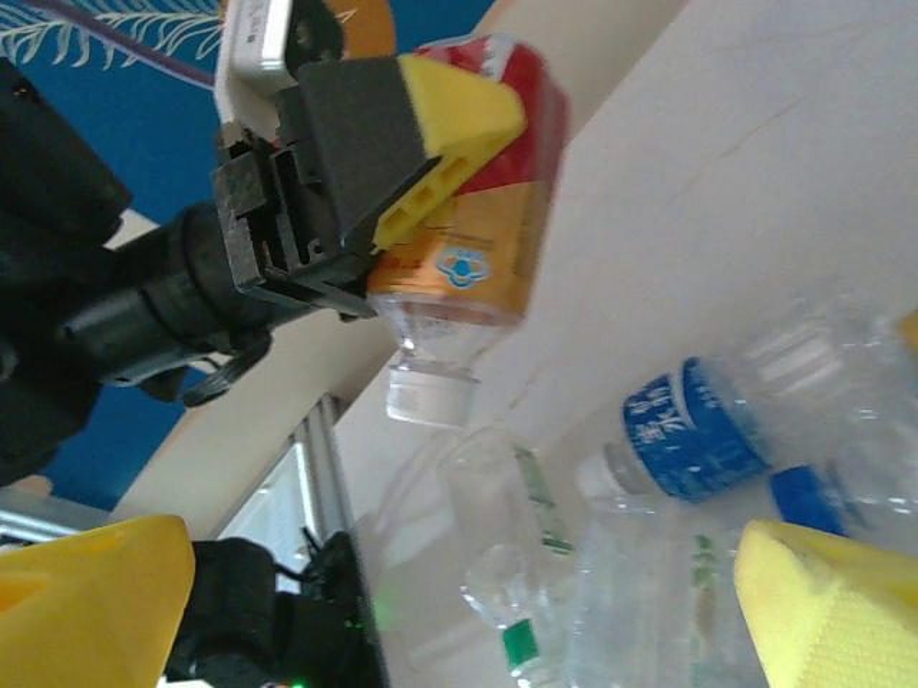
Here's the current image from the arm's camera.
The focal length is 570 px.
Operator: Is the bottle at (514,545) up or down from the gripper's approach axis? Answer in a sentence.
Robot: In the gripper frame, the vertical direction toward the bottle at (514,545) is down.
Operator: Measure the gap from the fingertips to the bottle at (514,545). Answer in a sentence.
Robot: The distance separating the bottle at (514,545) from the fingertips is 243 mm.
